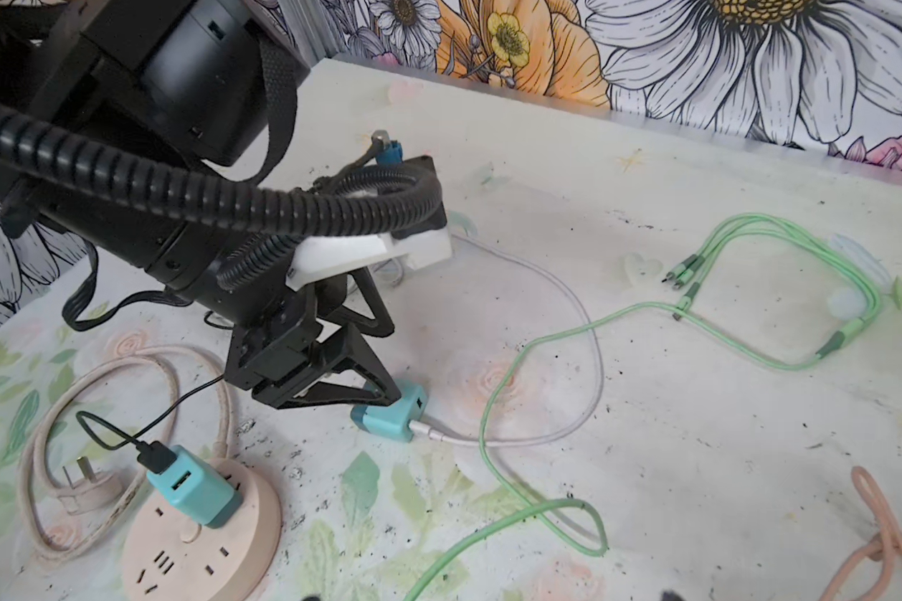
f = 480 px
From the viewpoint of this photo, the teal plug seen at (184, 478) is 12 inches away.
